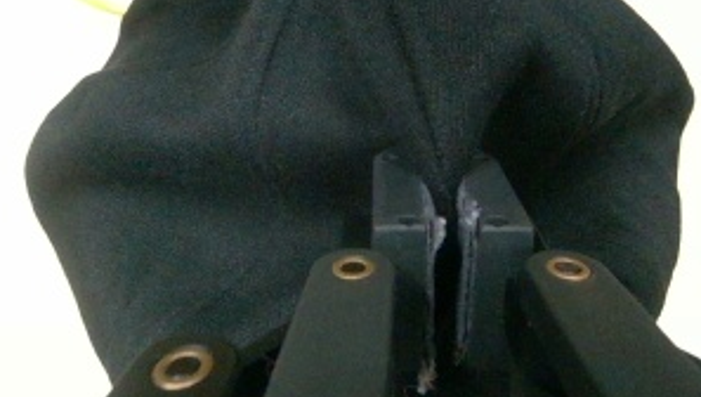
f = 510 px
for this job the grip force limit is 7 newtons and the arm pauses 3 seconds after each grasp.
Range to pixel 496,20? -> Estimated at 4.5 inches.
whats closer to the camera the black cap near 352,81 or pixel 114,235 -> I'd say the black cap near 352,81.
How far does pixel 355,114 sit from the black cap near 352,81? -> Around 0.3 inches.
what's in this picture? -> a black gripper is up against a dark, seamed piece of fabric that looks like a cap, on a pale surface.
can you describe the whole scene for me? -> a dark fabric item with visible seams and folds fills most of the view, with a pale surface around it. black gripper fingers with brassy ringed joints reach in from the bottom, their worn tips close together against the cloth. a bit of something yellow peeks in at the top left corner.
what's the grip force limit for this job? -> 7 newtons
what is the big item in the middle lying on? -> the dark fabric item is lying on a pale, whitish surface.
